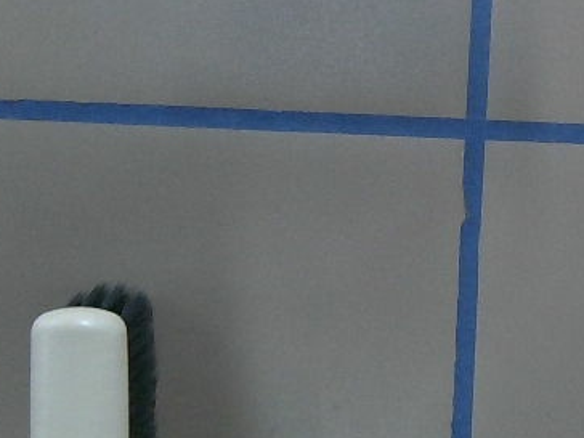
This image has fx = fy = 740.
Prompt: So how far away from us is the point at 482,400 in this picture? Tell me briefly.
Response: Maybe 35.6 cm.

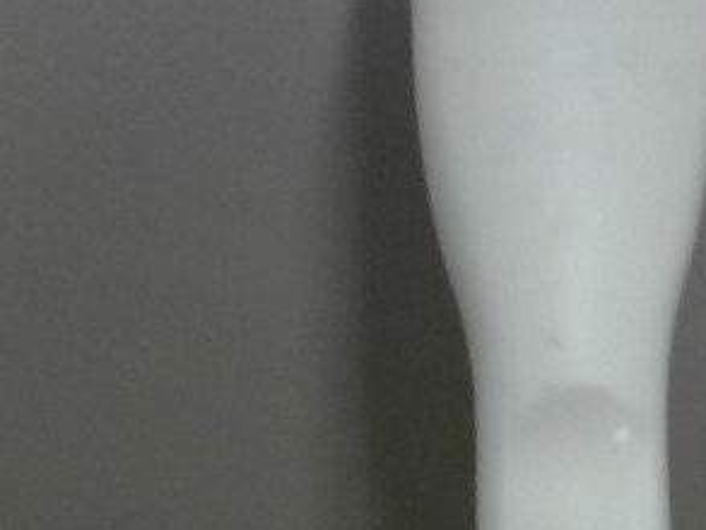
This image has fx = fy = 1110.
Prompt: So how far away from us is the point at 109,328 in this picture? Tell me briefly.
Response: Maybe 27.2 cm.

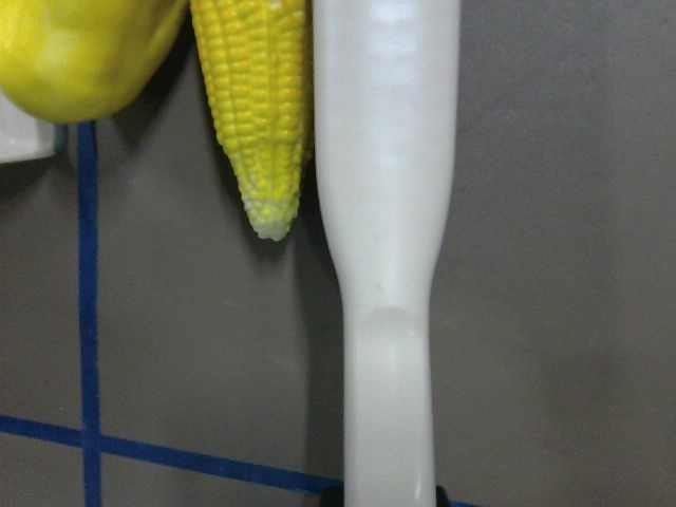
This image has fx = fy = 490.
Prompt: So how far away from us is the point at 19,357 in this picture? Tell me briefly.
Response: Maybe 24.0 cm.

